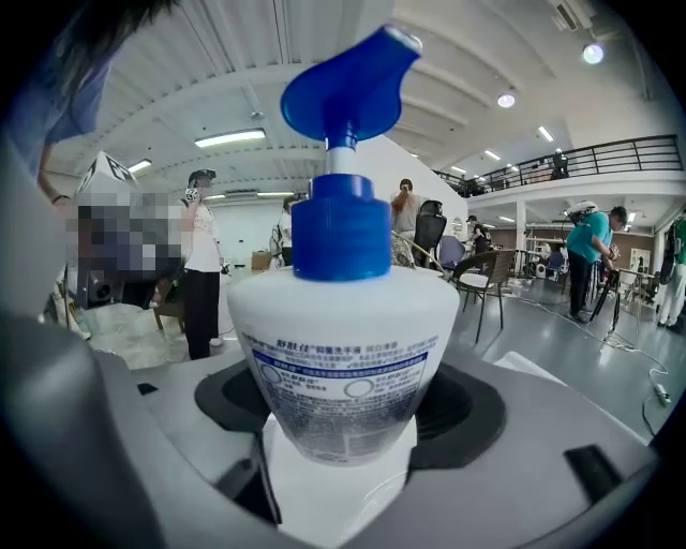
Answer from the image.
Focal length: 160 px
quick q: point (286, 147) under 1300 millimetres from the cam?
no
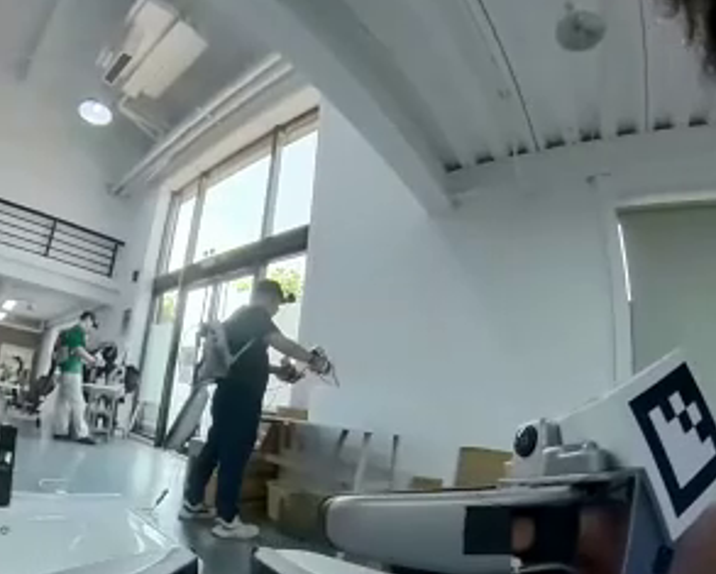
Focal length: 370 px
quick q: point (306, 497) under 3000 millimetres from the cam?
yes
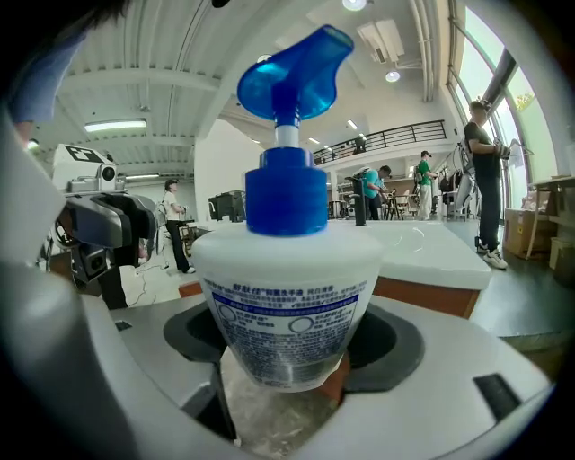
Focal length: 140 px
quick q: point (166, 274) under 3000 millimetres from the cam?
yes
